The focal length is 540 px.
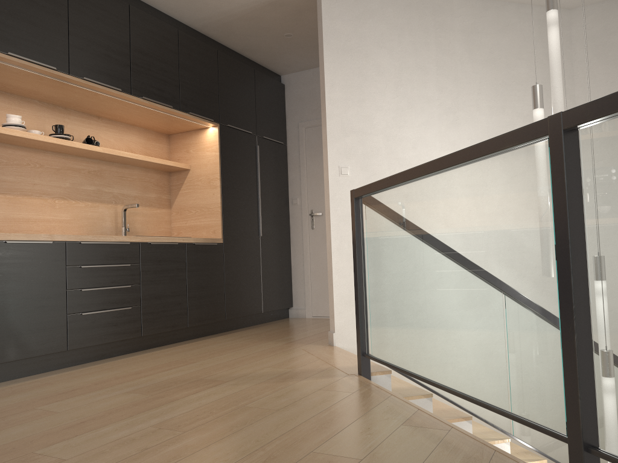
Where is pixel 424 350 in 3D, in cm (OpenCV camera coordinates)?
(48, 50, 223)

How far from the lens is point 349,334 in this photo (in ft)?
12.7

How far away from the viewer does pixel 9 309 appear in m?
3.06

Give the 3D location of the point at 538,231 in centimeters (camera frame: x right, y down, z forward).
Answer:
(67, 0, 156)

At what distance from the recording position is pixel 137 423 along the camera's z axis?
84.6 inches

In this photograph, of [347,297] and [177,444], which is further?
[347,297]

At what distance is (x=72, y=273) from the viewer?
3.43 meters

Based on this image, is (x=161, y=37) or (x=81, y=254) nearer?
(x=81, y=254)

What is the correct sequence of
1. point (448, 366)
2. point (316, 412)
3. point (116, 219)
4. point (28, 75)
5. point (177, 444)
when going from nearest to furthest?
point (177, 444), point (448, 366), point (316, 412), point (28, 75), point (116, 219)

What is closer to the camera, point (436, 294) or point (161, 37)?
point (436, 294)

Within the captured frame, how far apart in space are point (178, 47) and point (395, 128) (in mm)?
1940

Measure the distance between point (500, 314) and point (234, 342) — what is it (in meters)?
2.80

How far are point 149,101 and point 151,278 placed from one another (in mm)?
1365

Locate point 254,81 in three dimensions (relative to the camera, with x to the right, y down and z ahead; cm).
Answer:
(-55, -153, 543)

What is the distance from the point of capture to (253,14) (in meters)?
4.49

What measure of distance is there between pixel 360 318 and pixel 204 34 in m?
3.23

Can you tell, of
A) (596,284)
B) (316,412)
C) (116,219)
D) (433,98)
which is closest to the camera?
(596,284)

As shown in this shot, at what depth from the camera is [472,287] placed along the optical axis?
1886 millimetres

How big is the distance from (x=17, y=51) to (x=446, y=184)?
2694 millimetres

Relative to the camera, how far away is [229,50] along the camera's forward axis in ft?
17.0

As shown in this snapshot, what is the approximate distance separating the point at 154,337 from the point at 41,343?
98 centimetres

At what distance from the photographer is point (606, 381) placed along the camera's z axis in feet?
4.39

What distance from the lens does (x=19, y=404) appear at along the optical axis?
8.30 feet
